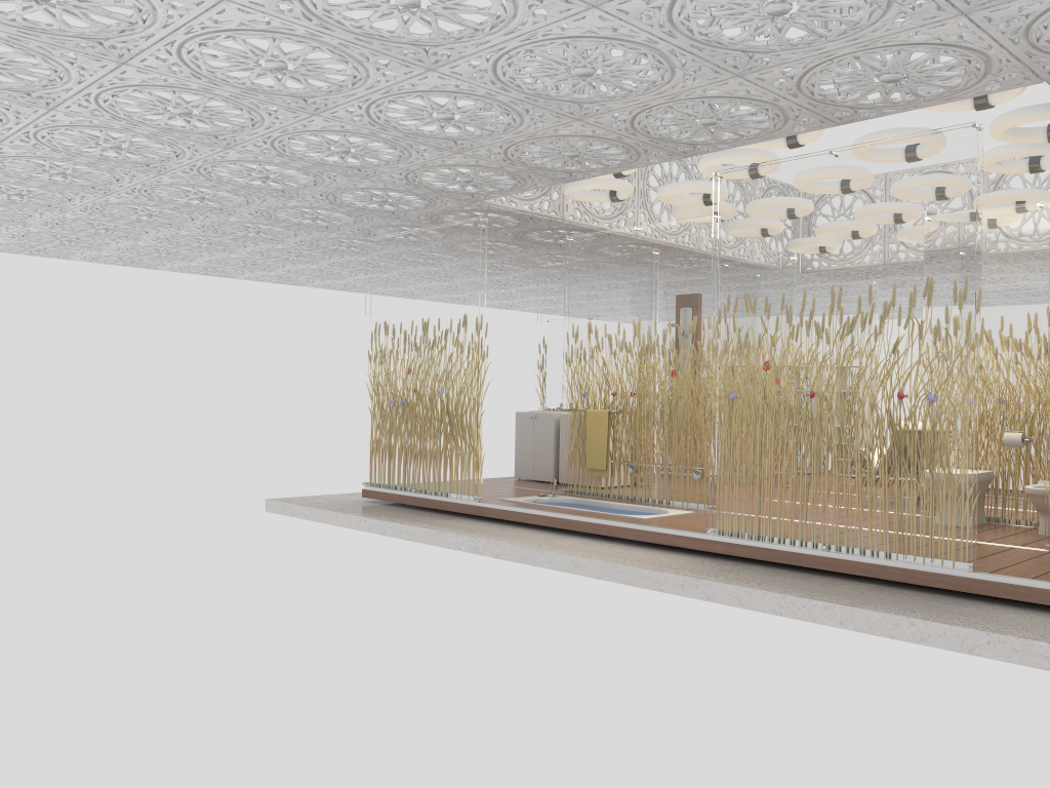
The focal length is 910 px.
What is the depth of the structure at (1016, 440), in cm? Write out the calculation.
Endpoints: (1002, 439), (1035, 441)
Actual size ≈ 26.7 cm
Size in pixels = √((1035 − 1002)² + (441 − 439)²) = 33 px
Distance = focal length × actual size ÷ size in pixels = 910 × 26.7 ÷ 33 = 736.3 cm
